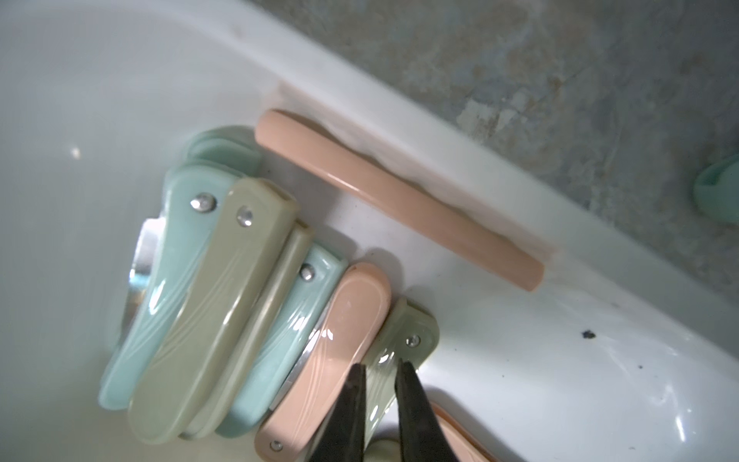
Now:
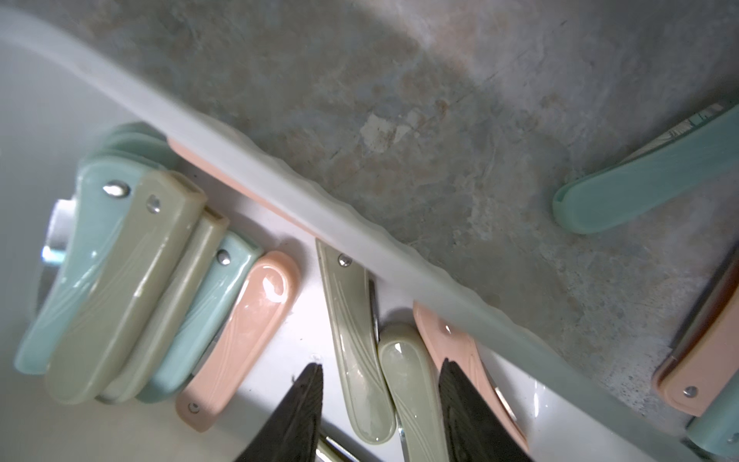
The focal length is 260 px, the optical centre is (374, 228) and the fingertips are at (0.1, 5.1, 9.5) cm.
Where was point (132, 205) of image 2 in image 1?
[220, 219]
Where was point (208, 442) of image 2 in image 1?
out of view
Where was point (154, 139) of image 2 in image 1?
[237, 145]
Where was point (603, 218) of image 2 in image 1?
out of view
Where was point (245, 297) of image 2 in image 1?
[333, 315]
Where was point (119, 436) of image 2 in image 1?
out of view
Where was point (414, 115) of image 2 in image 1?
[521, 97]
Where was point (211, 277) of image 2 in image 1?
[294, 296]
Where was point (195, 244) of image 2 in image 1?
[283, 259]
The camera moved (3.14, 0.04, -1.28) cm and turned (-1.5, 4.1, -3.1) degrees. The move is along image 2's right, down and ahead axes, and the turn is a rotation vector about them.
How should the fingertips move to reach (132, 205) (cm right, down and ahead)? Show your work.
In image 1: (220, 219)
Lens distortion: small
Without the rotation = (220, 219) rotated by (1.5, -4.1, 3.1) degrees = (194, 202)
Parallax in x = 194 − 132 = 62 px
Pixels from centre = 194 − 374 = -180 px
Depth = (focal length × move right − pixels from centre × move ahead) / parallax = (260 × 3.14 − (-180) × (-1.28)) / 62 = (816.4 − 230.4) / 62 = 586 / 62 = 9.5 cm
Right of the camera = (x − centre x) × depth / focal length = (132 − 374) × 9.5 / 260 = -8.8 cm
Down from the camera = (y − centre y) × depth / focal length = (205 − 228) × 9.5 / 260 = -0.8 cm
From the fingertips = (right, down, depth) − fingertips = (-8.8, -0.8, 9.5) − (0.1, 5.1, 9.5) = (-8.9, -5.9, 0.0) cm
Between the fingers? no
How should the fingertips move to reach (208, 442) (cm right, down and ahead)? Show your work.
In image 1: out of view, so can't triangulate
Estimated depth ≈ 13.2 cm
Right of the camera ≈ -8.5 cm
Down from the camera ≈ 10.2 cm
From the fingertips = (right, down, depth) − fingertips = (-8.5, 10.2, 13.2) − (0.1, 5.1, 9.5) = (-8.6, 5.1, 3.7) cm
Between the fingers? no
